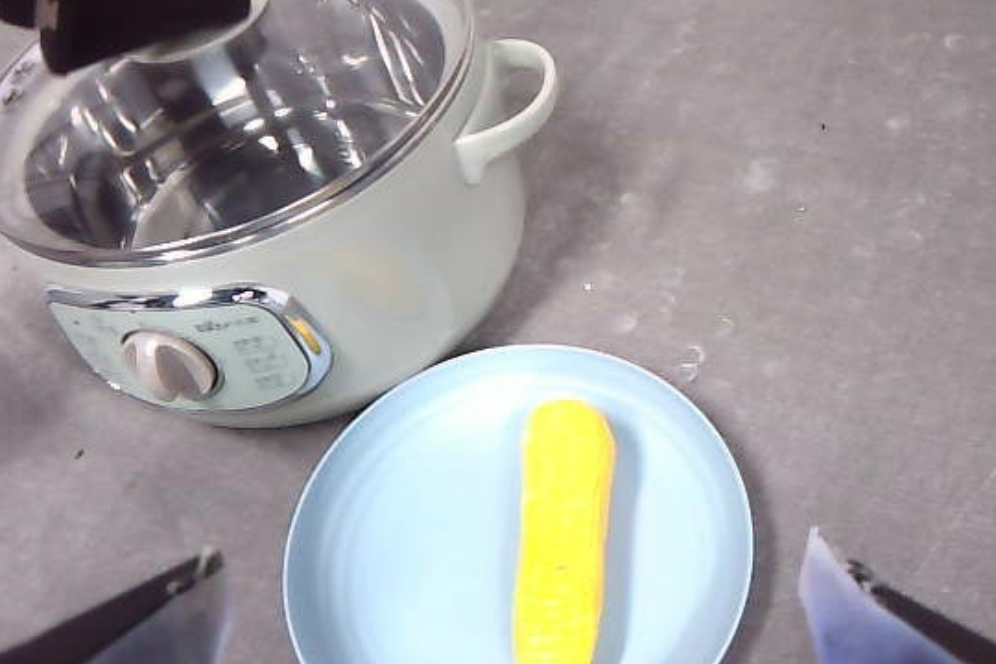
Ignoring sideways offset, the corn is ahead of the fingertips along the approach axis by 17.0 cm.
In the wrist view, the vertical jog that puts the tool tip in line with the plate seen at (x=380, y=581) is 13.2 cm down.
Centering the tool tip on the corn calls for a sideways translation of 1.7 cm right.
